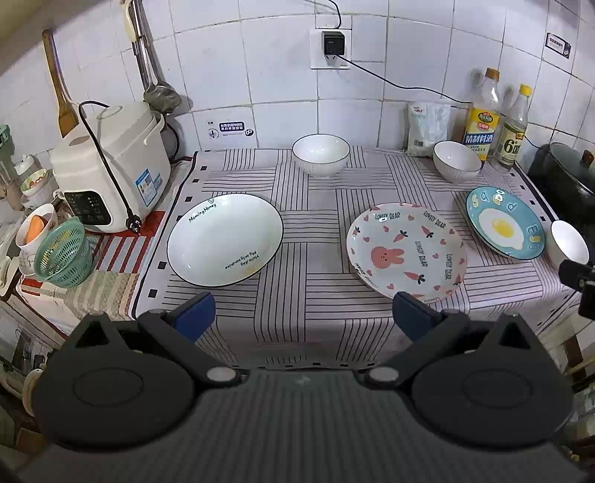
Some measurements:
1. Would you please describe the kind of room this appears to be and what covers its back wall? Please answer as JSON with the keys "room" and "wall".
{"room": "kitchen", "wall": "white tiles"}
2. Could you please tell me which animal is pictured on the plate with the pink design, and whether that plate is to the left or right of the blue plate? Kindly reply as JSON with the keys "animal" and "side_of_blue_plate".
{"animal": "rabbit", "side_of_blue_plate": "left"}
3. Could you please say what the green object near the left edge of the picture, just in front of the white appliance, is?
A green plastic basket
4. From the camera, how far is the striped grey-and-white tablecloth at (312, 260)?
44.5 centimetres, roughly.
